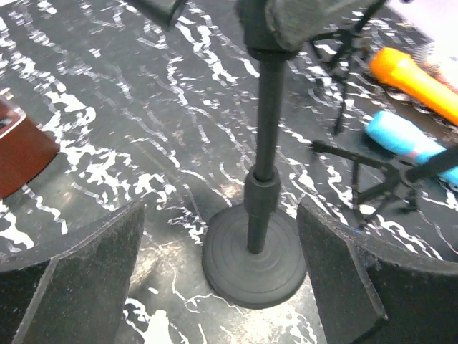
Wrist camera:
Moving straight at a fixed speed, which of the orange microphone at pixel (391, 66) or the small tripod at pixel (404, 175) would take the camera fewer seconds to touch?
A. the orange microphone B. the small tripod
B. the small tripod
With a gradient filter shading the lower part of the frame, which of the orange microphone at pixel (391, 66) or the mic at pixel (395, 132) receives heavier shading?
A. the orange microphone B. the mic
B. the mic
If the orange microphone at pixel (391, 66) were pushed directly away from the centre of the photo, which way would it move in the image, left or right?
A. right B. left
A. right
Suppose the picture is drawn on a screen starting at its top row. Which shows up first, the mic at pixel (395, 132) or the orange microphone at pixel (391, 66)?
A. the orange microphone B. the mic
A. the orange microphone
Which way should the small tripod at pixel (404, 175) be pushed to move it toward the nearest side edge of the photo, right or left?
A. left B. right
B. right
To get the small tripod at pixel (404, 175) out of the picture by the shortest sideways route, do I slide it left or right?
A. left B. right
B. right
